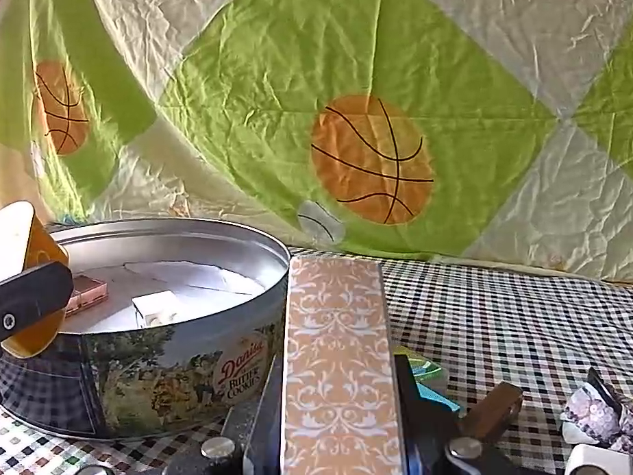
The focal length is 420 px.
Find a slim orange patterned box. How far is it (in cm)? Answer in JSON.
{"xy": [342, 403], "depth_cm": 8.4}
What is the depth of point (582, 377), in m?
0.281
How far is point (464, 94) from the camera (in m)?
0.467
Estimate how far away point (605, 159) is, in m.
0.453
